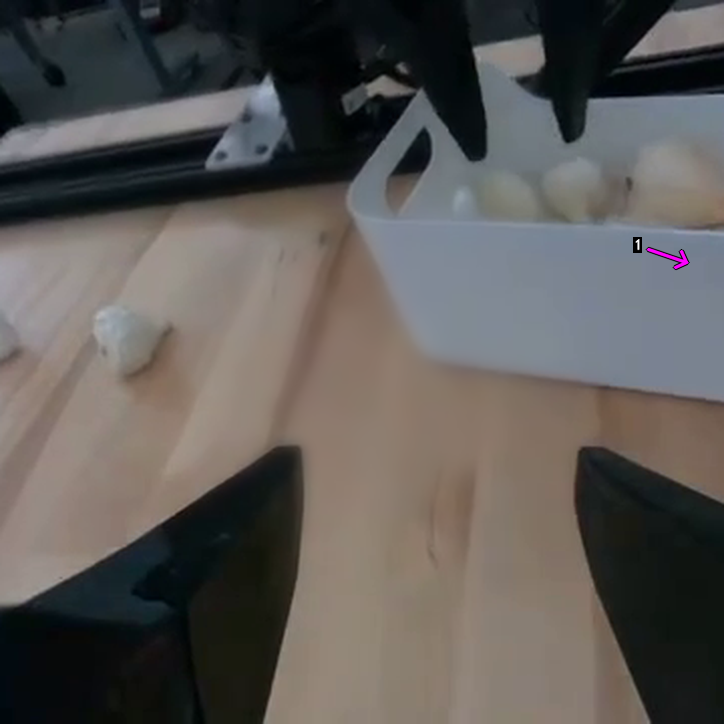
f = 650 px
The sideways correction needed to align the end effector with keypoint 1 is 8.1 centimetres to the right.
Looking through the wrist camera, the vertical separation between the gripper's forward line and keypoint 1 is 1.8 centimetres up.
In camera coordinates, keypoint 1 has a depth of 19.9 centimetres.
